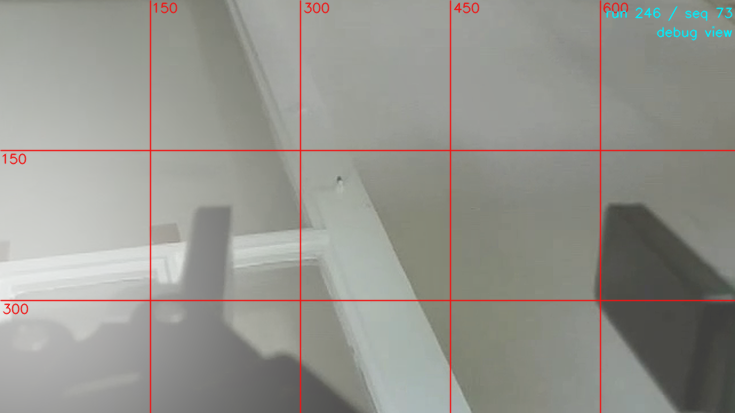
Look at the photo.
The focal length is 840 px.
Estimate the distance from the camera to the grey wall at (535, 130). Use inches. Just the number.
39
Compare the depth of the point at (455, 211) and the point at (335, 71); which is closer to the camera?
point at (455, 211)
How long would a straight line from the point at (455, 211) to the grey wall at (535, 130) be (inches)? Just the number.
7
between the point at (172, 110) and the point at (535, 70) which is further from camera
point at (535, 70)
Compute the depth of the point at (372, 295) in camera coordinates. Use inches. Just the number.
27
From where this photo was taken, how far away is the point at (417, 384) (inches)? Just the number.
25
